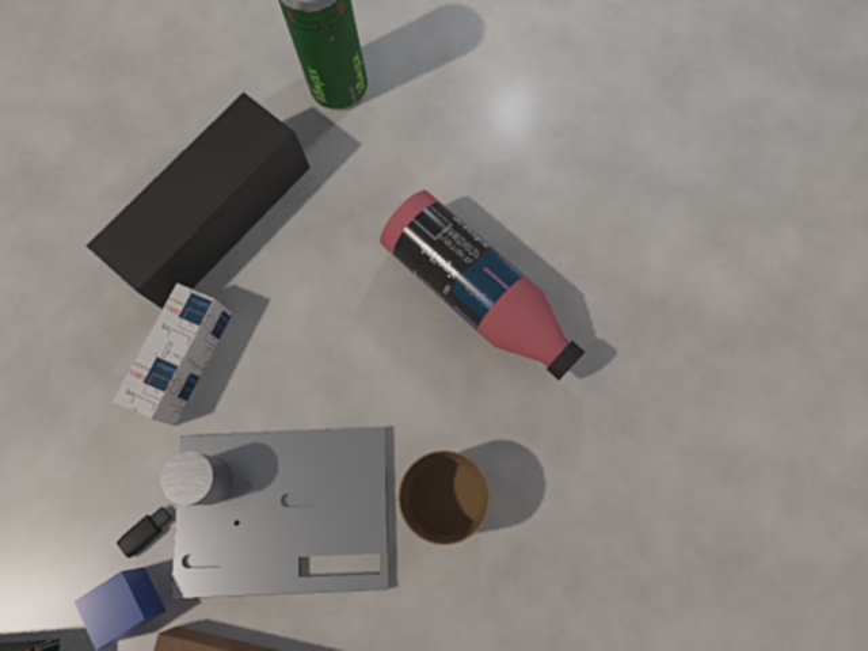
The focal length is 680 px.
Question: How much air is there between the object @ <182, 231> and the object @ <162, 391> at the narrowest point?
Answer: 0.009m

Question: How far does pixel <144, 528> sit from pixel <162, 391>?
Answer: 0.106m

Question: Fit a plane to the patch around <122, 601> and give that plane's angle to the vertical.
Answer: 90 deg

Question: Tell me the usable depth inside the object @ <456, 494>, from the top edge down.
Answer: 0.047m

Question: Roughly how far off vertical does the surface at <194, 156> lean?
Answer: 90 deg

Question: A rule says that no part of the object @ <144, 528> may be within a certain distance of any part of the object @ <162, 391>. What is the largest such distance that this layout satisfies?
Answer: 0.062m

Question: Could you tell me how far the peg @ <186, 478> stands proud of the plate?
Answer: 0.047m

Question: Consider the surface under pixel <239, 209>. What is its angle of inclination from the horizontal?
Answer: 90 deg

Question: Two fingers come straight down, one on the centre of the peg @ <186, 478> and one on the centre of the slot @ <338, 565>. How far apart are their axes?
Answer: 0.119m

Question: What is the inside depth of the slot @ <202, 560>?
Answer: 0.005m

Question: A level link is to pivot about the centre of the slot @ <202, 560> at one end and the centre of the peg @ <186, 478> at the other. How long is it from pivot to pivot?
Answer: 0.058m

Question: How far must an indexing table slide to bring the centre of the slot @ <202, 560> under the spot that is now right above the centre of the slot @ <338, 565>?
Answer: 0.102m

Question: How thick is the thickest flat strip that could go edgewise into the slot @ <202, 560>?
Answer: 0.010m

